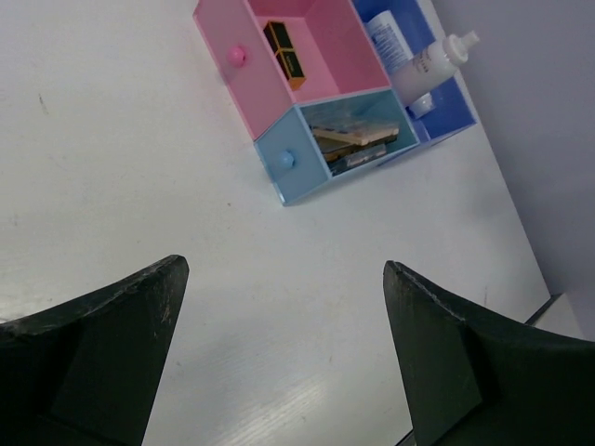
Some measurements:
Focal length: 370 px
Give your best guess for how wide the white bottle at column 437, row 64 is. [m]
0.042 m

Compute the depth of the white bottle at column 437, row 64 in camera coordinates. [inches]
15.7 in

